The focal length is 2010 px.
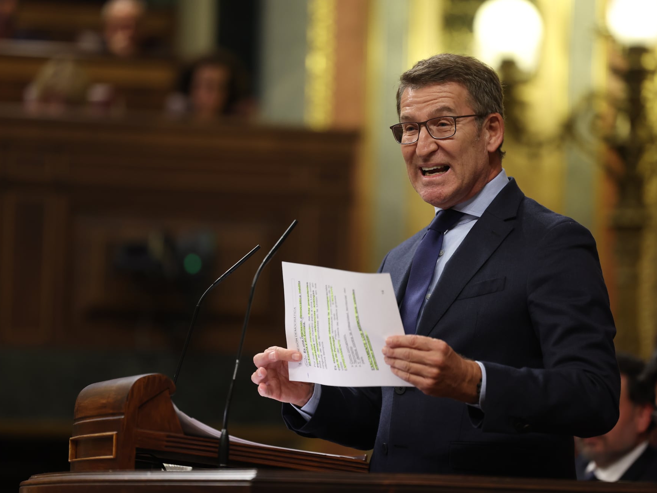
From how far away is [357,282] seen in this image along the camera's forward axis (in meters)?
3.38

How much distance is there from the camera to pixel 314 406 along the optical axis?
3951 mm

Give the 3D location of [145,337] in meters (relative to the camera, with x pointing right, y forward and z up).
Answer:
(-0.93, 10.20, -0.46)

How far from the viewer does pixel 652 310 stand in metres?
11.9

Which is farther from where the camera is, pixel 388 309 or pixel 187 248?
pixel 187 248

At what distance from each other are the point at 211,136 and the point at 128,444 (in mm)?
7584

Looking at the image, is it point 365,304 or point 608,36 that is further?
point 608,36

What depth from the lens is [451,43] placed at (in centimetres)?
1296

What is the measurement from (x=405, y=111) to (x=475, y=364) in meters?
0.99

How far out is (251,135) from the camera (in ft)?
35.6

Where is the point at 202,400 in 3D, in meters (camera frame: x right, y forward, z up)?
(-0.63, 10.07, -0.77)

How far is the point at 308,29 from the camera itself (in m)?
14.0

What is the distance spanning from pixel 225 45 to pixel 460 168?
13.8m

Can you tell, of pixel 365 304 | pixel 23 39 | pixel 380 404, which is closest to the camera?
pixel 365 304

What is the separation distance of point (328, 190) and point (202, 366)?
1327 millimetres

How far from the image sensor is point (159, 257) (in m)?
10.2

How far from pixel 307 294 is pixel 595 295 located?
517 millimetres

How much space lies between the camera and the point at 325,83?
1348 centimetres

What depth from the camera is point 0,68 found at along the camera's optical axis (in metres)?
14.1

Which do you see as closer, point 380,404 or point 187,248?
point 380,404

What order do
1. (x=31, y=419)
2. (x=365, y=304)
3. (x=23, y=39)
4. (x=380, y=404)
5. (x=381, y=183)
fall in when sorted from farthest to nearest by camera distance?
(x=23, y=39) > (x=381, y=183) > (x=31, y=419) > (x=380, y=404) > (x=365, y=304)

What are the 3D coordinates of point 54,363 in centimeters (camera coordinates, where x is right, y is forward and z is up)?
(-136, 1000, -58)

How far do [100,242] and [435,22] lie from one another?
3.54 meters
